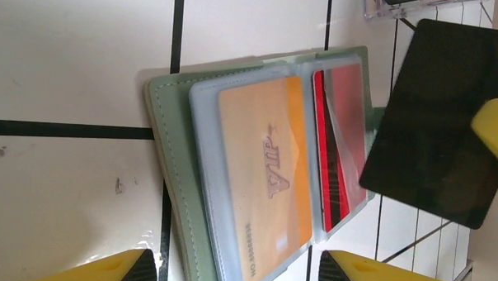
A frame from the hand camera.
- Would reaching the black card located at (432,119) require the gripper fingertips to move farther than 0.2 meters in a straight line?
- no
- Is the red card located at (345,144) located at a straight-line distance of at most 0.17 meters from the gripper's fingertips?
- yes
